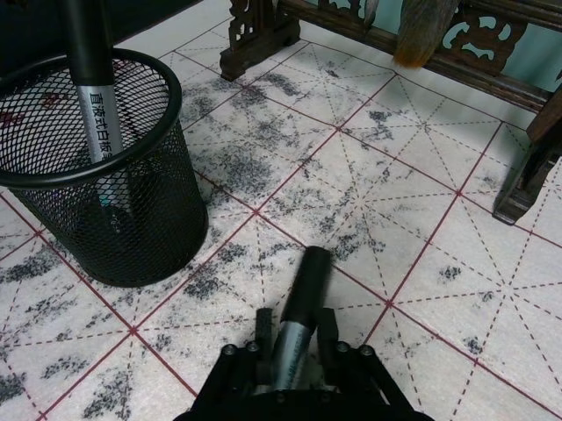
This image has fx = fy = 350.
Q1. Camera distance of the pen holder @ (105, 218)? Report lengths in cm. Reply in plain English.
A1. It's about 14.7 cm away.

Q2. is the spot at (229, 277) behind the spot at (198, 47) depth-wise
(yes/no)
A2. No.

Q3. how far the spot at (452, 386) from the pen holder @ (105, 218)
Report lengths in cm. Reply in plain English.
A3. Approximately 18.1 cm.

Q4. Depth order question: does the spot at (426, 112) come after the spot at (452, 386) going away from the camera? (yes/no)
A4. Yes.

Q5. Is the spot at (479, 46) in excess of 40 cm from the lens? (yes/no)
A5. No.

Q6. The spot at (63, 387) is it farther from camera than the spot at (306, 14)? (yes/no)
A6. No.

